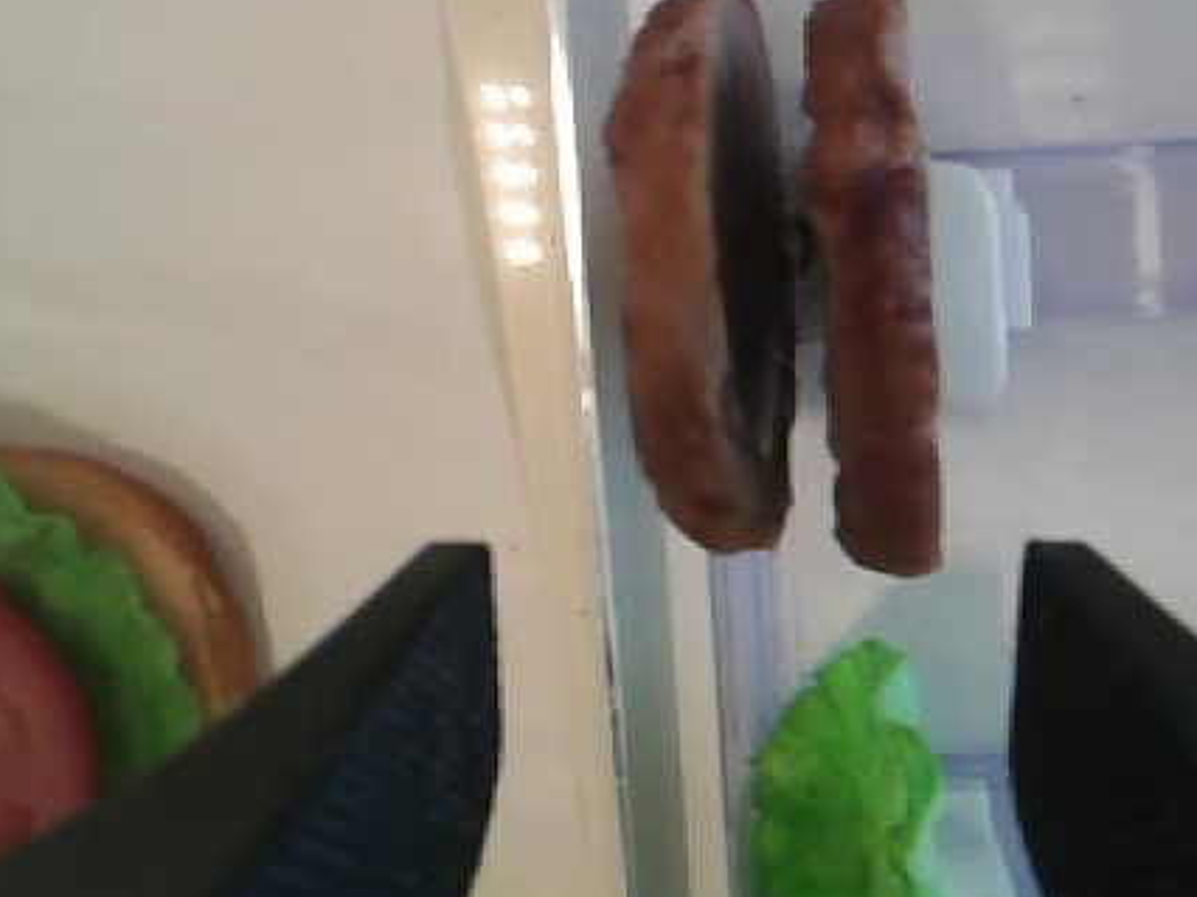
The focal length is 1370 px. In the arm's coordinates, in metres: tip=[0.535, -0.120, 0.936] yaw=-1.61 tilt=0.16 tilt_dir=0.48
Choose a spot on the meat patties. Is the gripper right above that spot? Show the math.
Meat patties: at (779, 282)
Going straight down, the gripper lands at: (795, 393)
Error right in the picture ≈ -0.003 m
Error up in the picture ≈ 0.014 m
Picture right, in the arm's axes = (cos(yaw), sin(yaw)) = (cos(-1.61), sin(-1.61)) = (-0.039, -0.999)
Picture up, in the arm's axes = (-sin(yaw), cos(yaw)) = (0.999, -0.039)
Move = error right × picture right + error up × picture up = -0.003 × (-0.039, -0.999) + 0.014 × (0.999, -0.039) = (0.014, 0.002) m
Target = tip + move = (0.535, -0.120) + (0.014, 0.002) = (0.549, -0.118) m
Length of the move = √(0.014² + 0.002²) = 0.014 m
Lined up (within 0.02 m)? 0.014 < 0.02, so yes
